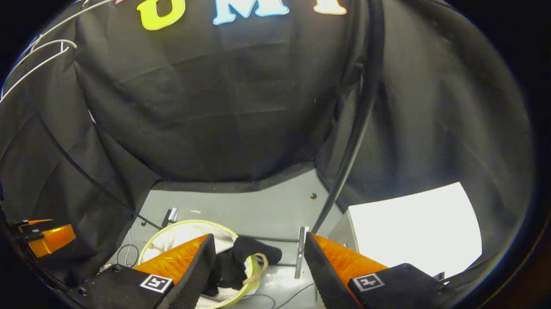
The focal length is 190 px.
Is pixel x=390, y=99 further away from the camera than pixel x=147, y=183? (Y/N)
=> N
If you stretched a string from pixel x=110, y=133 straight to pixel x=228, y=88, how long would it be in inches? A rough figure will do. Number only.
=> 30
Tell me if pixel x=110, y=133 is farther away than pixel x=413, y=171. (Y/N)
=> Y
Tell me if pixel x=228, y=88 is farther away than pixel x=143, y=166. (Y/N)
=> N
If I'm looking through this camera, how far away is pixel x=241, y=216 in inches? A rough figure will do. Number only.
=> 40
